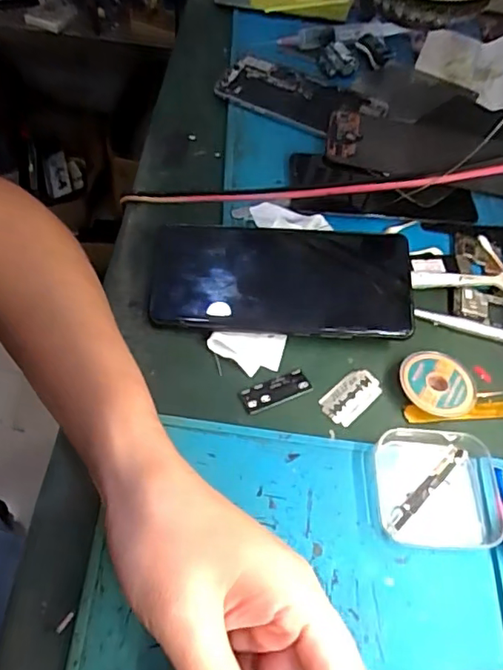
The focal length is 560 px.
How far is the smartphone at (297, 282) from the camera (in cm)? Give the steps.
Opposite edges: (151, 275), (412, 289)
Physical size across the view ≈ 16.9 cm
Size in the image = √((412 − 151)² + (289 − 275)²) = 261 px
Depth = focal length × physical size ÷ size in the image = 560 × 16.9 ÷ 261 = 36.3 cm
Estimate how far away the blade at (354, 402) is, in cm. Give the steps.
Opposite edges: (328, 418), (373, 375)
Physical size across the view ≈ 3.8 cm
Size in the image = √((373 − 328)² + (418 − 375)²) = 62 px
Depth = focal length × physical size ÷ size in the image = 560 × 3.8 ÷ 62 = 34.3 cm
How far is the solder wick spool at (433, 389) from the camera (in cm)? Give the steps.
Opposite edges: (400, 385), (475, 385)
Physical size across the view ≈ 4.5 cm
Size in the image = 475 − 400 = 75 px
Depth = focal length × physical size ÷ size in the image = 560 × 4.5 ÷ 75 = 33.6 cm
